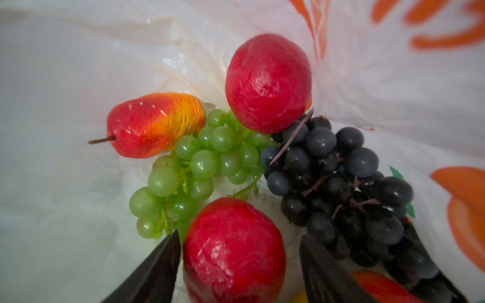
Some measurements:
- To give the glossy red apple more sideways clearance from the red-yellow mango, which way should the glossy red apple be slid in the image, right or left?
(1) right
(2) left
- (1) right
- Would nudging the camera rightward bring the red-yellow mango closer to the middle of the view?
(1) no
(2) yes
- (1) no
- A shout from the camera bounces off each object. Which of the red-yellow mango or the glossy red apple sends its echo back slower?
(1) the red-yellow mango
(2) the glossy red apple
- (1) the red-yellow mango
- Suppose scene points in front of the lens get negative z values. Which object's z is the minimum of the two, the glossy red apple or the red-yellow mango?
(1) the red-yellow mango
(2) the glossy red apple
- (1) the red-yellow mango
